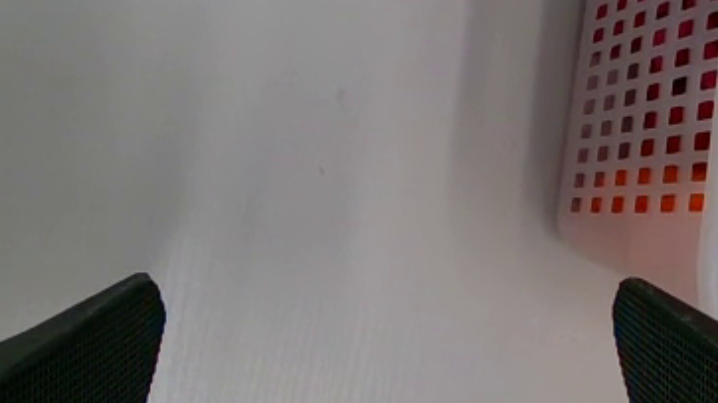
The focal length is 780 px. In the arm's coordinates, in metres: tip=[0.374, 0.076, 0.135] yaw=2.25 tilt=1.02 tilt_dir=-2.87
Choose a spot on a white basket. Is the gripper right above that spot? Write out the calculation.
White basket: at (651, 170)
Going straight down, the gripper lands at: (185, 261)
Offset right in the image ≈ 0.146 m
Offset up in the image ≈ 0.033 m
Image right, in the arm's axes = (cos(yaw), sin(yaw)) = (cos(2.25), sin(2.25)) = (-0.628, 0.778)
Image up, in the arm's axes = (-sin(yaw), cos(yaw)) = (-0.778, -0.628)
Move = offset right · image right + offset up · image up = 0.146 · (-0.628, 0.778) + 0.033 · (-0.778, -0.628) = (-0.117, 0.093) m
Goal = tip + move = (0.374, 0.076) + (-0.117, 0.093) = (0.257, 0.169) m
Length of the move = √((-0.117)² + 0.093²) = 0.149 m
Lined up (within 0.02 m)? 0.149 ≥ 0.02, so no
